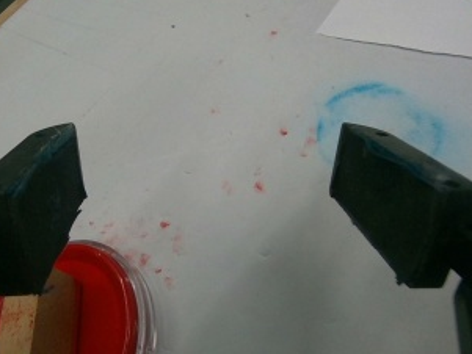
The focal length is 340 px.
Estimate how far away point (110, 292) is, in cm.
13.2
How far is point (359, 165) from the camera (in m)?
0.094
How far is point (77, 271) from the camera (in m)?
0.143
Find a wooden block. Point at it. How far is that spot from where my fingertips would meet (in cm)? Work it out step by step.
Where the fingertips would meet: pixel (205, 151), depth ≈ 10.8 cm
Wooden block: pixel (38, 328), depth ≈ 11.3 cm
Ahead = object depth - fingertip depth = 11.3 - 10.8 = 0.5 cm
Right of the fingertips ≈ -5.6 cm
Down from the fingertips ≈ 5.9 cm
Total distance = √(ahead² + right² + down²) = √(0.5² + (-5.6)² + 5.9²) = 8.1 cm
